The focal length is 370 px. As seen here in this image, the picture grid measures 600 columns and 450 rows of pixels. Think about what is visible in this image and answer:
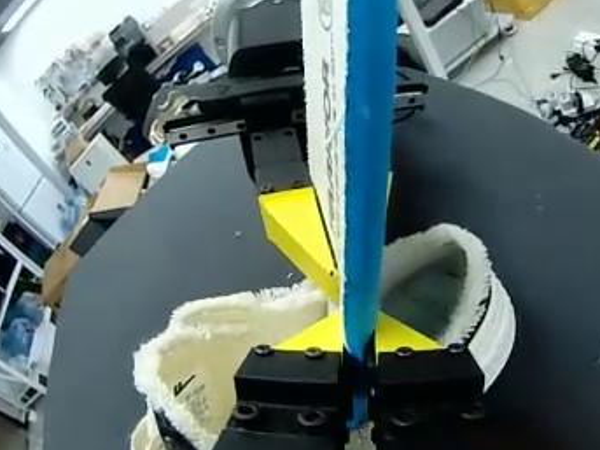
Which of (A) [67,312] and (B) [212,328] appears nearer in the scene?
(B) [212,328]

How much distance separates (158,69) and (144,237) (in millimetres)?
3809

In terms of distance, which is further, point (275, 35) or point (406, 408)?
point (275, 35)

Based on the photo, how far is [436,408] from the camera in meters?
0.072

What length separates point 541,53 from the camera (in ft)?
4.277

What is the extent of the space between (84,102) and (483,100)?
16.433ft

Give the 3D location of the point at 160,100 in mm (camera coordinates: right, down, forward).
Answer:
(-602, -495, 1411)

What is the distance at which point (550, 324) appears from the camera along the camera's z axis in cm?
14.3

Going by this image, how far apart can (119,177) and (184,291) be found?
1.308 m

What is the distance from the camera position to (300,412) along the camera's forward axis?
75 millimetres

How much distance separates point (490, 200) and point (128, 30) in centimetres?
453.0

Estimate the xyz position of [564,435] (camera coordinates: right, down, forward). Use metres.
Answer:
(0.106, 0.097, 0.110)

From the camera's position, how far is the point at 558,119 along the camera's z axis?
3.421 ft

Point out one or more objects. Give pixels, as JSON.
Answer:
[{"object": "insole", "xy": [350, 84]}, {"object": "shoe", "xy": [455, 284]}]

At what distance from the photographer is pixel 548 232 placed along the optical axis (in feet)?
0.558

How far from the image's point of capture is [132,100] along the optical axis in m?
2.992

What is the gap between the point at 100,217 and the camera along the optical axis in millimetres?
1271
